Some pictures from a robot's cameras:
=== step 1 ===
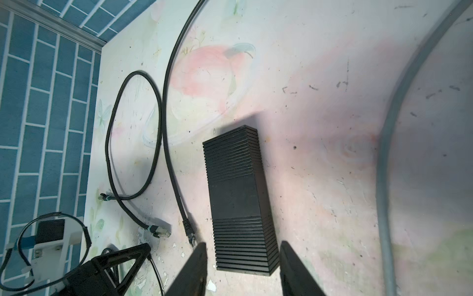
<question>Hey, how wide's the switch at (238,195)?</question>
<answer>For the switch at (238,195), the width is 2.7 in.</answer>
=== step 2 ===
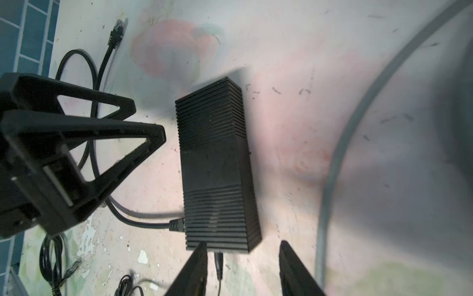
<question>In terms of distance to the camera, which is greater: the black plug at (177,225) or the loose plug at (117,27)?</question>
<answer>Of the black plug at (177,225) and the loose plug at (117,27), the camera is farther from the loose plug.</answer>
